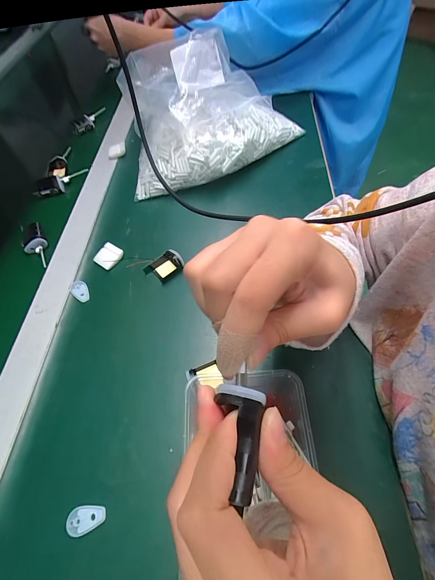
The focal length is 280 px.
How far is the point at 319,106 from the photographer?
657mm

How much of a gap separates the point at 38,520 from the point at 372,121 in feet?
3.174

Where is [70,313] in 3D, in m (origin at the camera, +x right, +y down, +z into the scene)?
(-0.202, 0.032, 0.378)

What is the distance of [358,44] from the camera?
58.1 centimetres

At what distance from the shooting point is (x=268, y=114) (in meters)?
0.507

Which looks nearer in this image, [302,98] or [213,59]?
[213,59]

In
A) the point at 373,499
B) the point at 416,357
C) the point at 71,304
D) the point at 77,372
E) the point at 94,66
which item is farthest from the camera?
the point at 94,66

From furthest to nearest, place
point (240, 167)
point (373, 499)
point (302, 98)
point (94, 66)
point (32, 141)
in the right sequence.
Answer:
point (32, 141) > point (94, 66) > point (302, 98) > point (240, 167) > point (373, 499)

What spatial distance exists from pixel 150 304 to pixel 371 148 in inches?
33.67

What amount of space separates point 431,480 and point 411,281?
6.34 inches

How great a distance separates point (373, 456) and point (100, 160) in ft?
2.056

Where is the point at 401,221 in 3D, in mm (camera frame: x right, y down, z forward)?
(160, -59, 240)

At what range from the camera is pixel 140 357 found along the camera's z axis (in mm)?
343

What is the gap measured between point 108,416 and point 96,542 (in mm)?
107

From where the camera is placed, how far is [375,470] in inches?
10.56

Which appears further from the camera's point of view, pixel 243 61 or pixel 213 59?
pixel 243 61

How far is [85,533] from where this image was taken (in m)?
0.257

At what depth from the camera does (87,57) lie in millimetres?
700

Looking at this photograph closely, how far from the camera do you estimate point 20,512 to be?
0.269 metres

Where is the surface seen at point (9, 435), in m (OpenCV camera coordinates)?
(-0.231, 0.161, 0.306)

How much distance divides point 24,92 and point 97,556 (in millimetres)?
1410

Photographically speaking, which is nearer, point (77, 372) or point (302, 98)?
point (77, 372)

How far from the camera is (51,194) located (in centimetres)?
51.4
